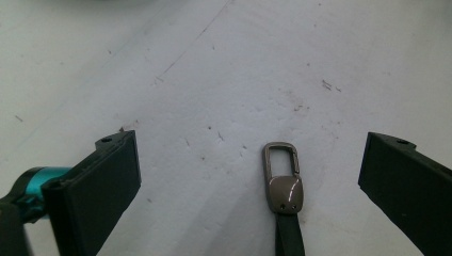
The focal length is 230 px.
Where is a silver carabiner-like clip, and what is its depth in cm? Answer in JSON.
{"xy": [283, 186], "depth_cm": 13.2}
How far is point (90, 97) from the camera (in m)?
0.141
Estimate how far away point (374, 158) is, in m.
0.088
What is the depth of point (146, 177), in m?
0.130
